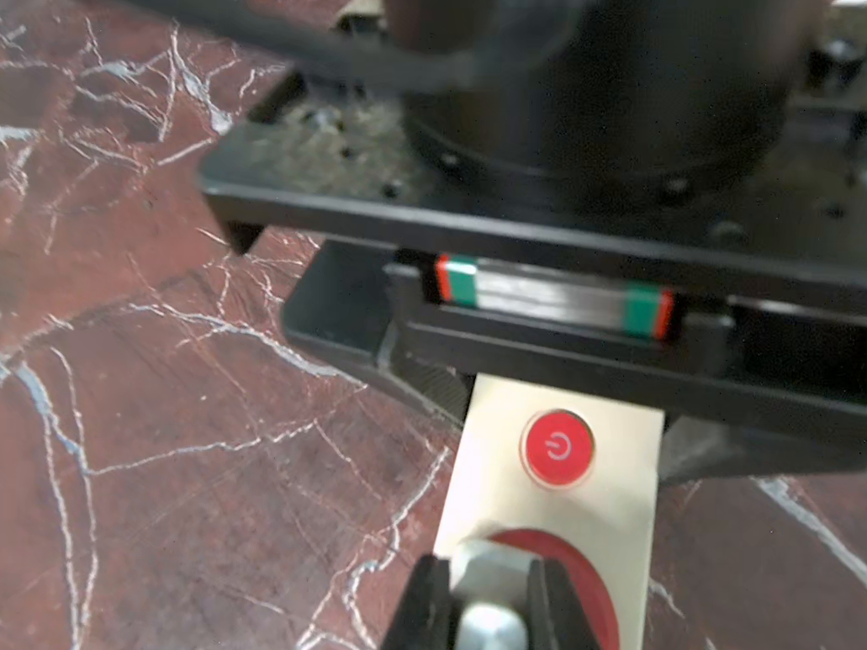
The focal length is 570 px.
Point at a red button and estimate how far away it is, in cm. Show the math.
Pixel: (557, 449)
Endpoints: (529, 470), (588, 427)
Size in pixels = sqrt((588 - 529)**2 + (470 - 427)**2) = 73 px
Real size ~ 1.7 cm
Distance from the camera = focal length * real size / size in pixels = 570 * 1.7 / 73 = 13.3 cm
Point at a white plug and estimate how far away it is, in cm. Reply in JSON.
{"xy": [489, 626], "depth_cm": 7.7}
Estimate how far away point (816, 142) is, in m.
0.077
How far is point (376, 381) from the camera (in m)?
0.100
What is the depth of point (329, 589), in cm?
14.8
